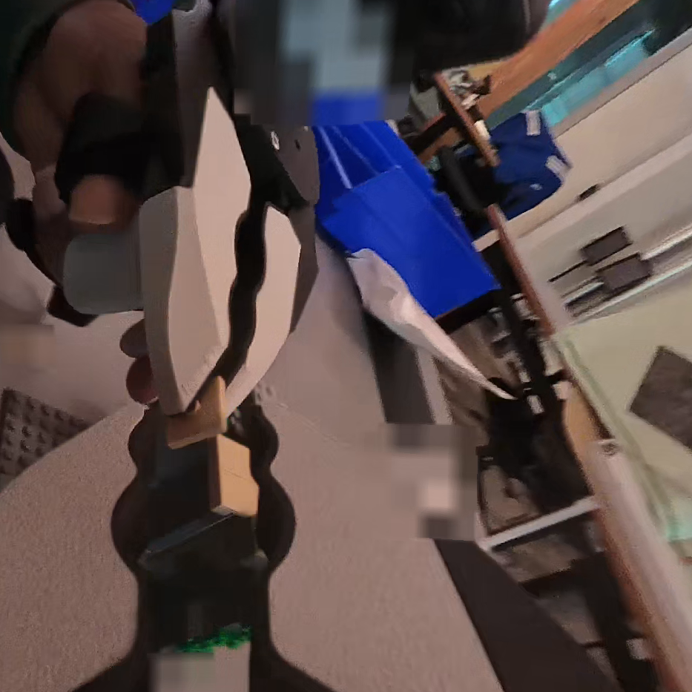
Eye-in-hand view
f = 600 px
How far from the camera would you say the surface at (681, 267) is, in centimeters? 539.1 cm
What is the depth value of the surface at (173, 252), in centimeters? 14.7 cm
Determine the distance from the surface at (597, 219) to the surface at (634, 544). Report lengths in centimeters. 558.6 cm
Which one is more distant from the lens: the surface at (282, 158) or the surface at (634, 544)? the surface at (634, 544)
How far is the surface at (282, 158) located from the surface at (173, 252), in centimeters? 7.7 cm
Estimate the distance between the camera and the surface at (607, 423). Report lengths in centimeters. 49.9 cm
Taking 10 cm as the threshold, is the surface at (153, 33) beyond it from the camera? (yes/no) yes
